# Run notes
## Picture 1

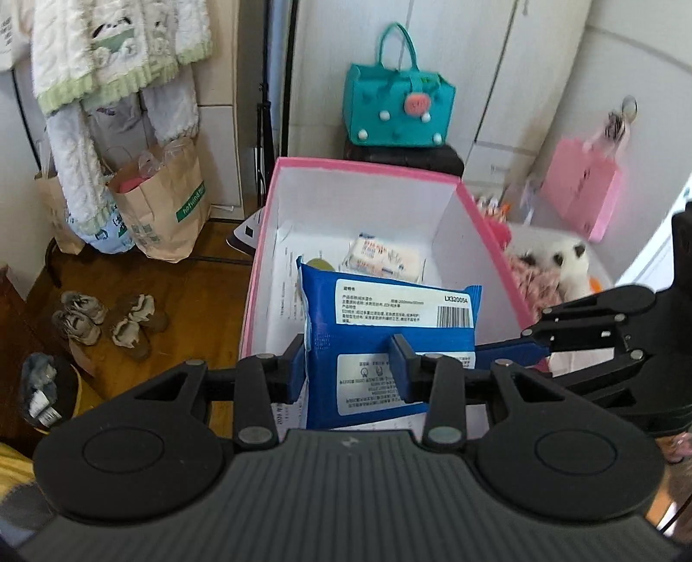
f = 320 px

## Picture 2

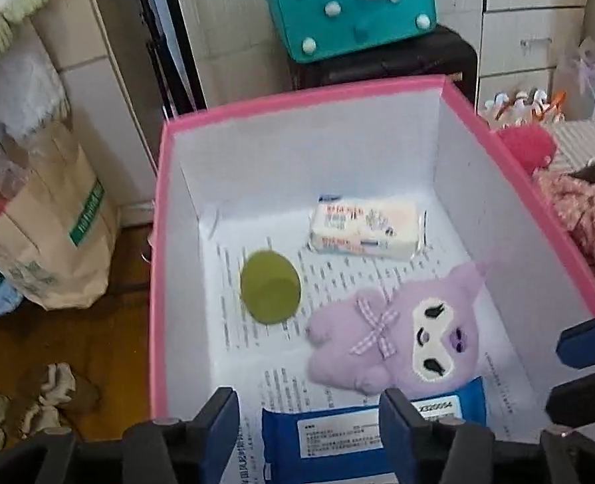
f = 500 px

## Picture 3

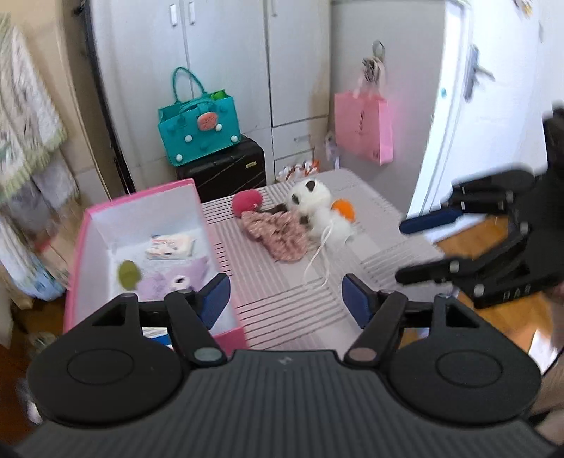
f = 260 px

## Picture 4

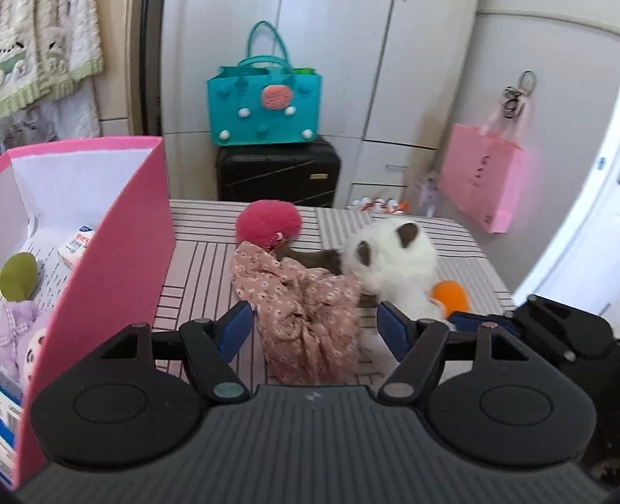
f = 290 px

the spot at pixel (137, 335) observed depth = 8.1 cm
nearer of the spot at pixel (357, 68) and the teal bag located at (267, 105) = the teal bag located at (267, 105)
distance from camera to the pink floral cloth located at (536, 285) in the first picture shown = 36.1 cm
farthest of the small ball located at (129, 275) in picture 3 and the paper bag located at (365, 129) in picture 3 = the paper bag
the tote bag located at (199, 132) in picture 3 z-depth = 90.4 cm
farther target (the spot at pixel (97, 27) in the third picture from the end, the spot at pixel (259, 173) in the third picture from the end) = the spot at pixel (97, 27) in the third picture from the end
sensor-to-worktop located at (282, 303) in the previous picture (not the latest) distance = 36.7 cm
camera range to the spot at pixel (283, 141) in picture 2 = 35.8 cm
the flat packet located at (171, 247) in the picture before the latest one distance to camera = 42.0 cm
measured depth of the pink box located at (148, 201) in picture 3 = 40.6 cm
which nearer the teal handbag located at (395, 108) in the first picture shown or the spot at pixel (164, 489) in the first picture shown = the spot at pixel (164, 489) in the first picture shown
